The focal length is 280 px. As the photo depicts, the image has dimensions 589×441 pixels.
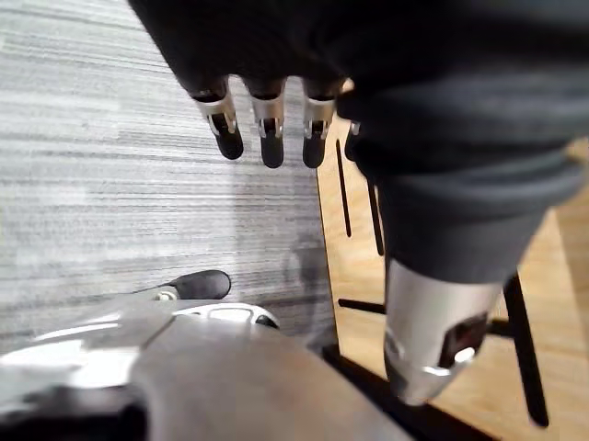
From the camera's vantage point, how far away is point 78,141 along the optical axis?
21.11 inches

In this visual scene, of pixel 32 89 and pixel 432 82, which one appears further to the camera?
pixel 32 89

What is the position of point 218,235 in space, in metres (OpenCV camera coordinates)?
(-0.177, 0.014, 0.589)

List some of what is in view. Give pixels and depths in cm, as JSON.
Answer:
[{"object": "grey floor", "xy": [110, 184], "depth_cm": 54.2}]

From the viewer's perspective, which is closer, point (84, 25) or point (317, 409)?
point (317, 409)

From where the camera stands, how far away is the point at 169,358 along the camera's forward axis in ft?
0.578

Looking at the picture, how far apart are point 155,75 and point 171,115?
0.093 m

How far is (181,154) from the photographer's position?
23.30 inches

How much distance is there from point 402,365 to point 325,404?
0.074m

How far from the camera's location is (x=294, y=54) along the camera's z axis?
7.3cm

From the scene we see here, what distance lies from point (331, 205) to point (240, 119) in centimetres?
30.1

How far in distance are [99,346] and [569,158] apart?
25.7 centimetres

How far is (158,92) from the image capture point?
0.597 meters

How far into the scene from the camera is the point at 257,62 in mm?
77

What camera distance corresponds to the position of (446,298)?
0.066 meters

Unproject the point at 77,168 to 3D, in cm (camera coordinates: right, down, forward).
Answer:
(-42.6, -11.5, 52.9)

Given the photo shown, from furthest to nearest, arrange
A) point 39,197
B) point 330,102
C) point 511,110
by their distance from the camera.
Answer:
point 39,197 > point 330,102 > point 511,110

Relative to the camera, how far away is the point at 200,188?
1.945 ft
